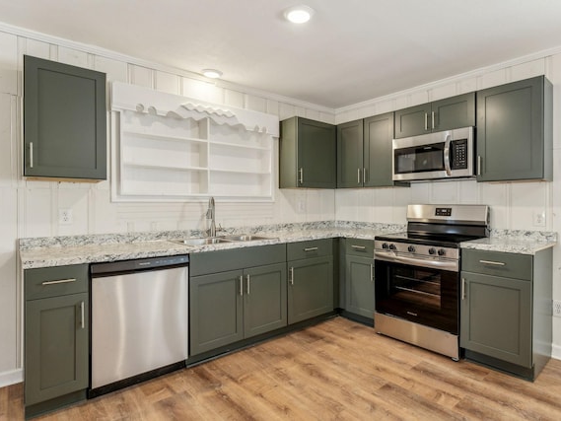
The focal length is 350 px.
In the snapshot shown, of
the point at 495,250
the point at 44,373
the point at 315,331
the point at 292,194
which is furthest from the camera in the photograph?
the point at 292,194

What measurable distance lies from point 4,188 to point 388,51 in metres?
2.96

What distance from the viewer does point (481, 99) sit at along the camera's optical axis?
9.22 feet

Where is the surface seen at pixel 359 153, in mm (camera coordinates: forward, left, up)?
(3856, -877, 634)

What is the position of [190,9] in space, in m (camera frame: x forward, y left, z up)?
(2.17, 0.55, 1.23)

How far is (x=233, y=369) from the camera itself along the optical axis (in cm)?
262

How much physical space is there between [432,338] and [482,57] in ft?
7.73

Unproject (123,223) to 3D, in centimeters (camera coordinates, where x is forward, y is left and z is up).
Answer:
(289, 127, -10)

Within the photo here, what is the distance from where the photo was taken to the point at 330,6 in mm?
2115

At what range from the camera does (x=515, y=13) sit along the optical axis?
2157mm

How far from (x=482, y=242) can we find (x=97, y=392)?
2912 millimetres

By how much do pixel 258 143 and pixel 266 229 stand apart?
3.05 ft

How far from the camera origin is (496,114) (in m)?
2.73

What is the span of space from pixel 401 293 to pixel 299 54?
2.20 meters

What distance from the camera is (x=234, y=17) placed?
2.26 meters

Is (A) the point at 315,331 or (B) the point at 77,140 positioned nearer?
(B) the point at 77,140

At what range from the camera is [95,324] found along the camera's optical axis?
223 centimetres

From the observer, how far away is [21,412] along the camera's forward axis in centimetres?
211

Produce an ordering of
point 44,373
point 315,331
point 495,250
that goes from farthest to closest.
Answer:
point 315,331 → point 495,250 → point 44,373

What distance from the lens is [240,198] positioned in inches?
142

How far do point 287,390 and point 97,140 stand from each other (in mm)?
2146

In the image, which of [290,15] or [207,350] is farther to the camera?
[207,350]

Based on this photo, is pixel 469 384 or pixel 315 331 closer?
pixel 469 384
